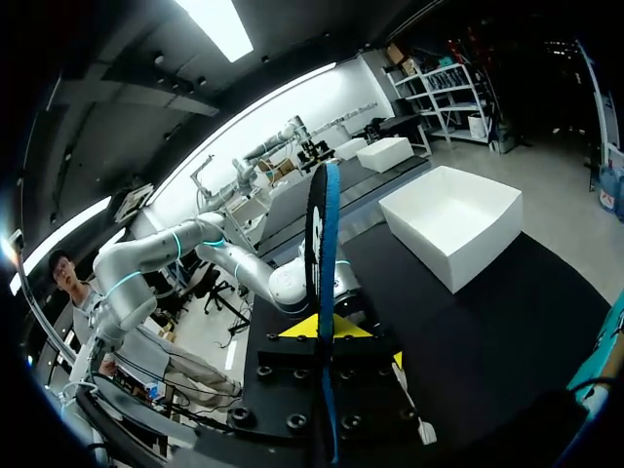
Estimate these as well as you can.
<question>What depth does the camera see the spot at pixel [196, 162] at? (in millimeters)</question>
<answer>3888 millimeters.</answer>
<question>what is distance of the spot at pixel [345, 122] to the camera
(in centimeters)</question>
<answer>399.4 centimeters.</answer>
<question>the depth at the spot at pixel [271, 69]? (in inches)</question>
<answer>127.6 inches.</answer>
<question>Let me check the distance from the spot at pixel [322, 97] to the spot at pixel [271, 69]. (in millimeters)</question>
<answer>1379 millimeters.</answer>
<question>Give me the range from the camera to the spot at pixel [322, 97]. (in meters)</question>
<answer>3.734 meters.</answer>
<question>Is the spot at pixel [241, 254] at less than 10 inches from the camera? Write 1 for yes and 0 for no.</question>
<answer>0</answer>
